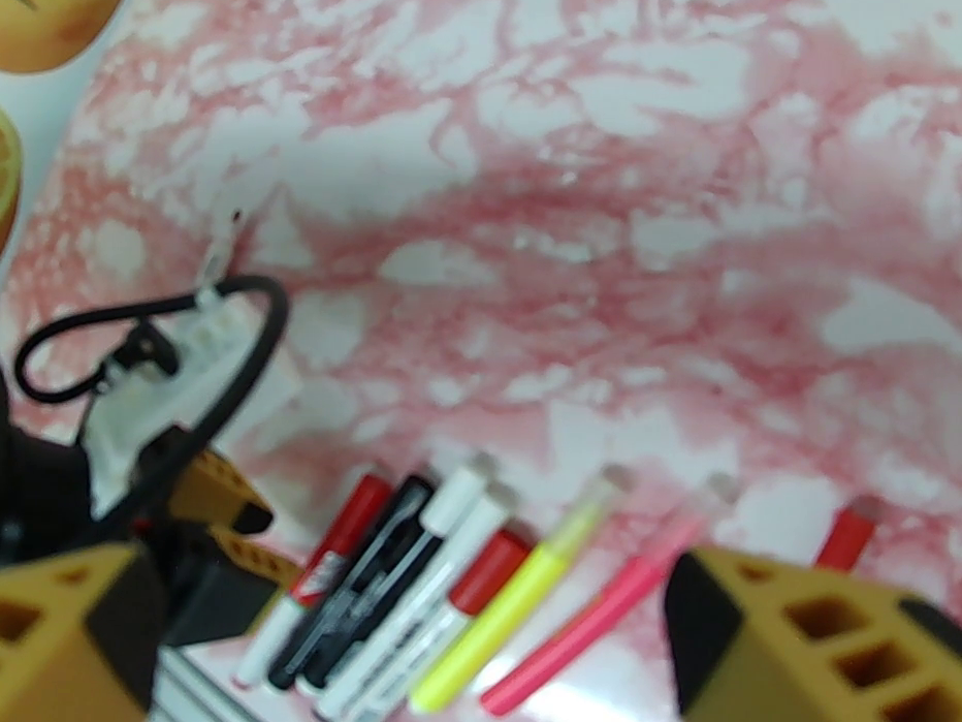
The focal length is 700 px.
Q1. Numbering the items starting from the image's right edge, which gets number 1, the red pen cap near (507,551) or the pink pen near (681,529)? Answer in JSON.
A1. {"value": "the pink pen"}

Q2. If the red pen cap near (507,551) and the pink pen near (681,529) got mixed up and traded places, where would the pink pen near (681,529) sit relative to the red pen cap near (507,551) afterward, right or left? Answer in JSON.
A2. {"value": "left"}

